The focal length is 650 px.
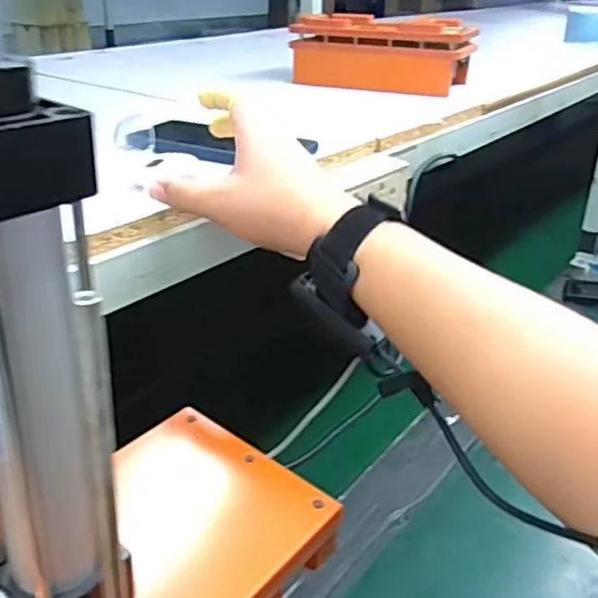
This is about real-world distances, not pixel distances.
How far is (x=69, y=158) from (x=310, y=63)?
2.538 ft

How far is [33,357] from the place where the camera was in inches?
8.79

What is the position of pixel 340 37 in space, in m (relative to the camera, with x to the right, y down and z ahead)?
(0.059, -0.372, 0.893)

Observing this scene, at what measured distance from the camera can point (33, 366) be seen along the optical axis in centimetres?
22.5

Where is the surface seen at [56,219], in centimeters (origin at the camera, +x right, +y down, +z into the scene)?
(-8.0, -2.6, 21.2)

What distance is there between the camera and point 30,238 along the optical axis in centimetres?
20.8

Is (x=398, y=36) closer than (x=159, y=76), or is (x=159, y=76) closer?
(x=398, y=36)

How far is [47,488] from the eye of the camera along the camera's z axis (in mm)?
247

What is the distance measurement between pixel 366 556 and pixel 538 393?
1.708ft

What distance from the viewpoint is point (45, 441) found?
0.237 meters

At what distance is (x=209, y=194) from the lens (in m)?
0.408

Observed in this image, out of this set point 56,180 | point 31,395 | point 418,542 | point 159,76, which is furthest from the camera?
point 159,76

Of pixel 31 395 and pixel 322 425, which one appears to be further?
pixel 322 425

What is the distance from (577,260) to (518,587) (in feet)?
3.154

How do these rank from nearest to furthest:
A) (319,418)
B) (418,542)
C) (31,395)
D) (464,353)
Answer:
(31,395) < (464,353) < (319,418) < (418,542)

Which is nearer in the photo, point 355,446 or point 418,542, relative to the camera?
point 418,542

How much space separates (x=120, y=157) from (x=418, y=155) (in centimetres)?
34.1

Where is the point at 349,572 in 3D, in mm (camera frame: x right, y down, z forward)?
(56, 301, 752)

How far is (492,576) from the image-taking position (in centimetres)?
76.3

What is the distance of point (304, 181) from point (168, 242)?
111 millimetres

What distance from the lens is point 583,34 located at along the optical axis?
1522 millimetres

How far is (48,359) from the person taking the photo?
0.226m

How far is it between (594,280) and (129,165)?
1198mm
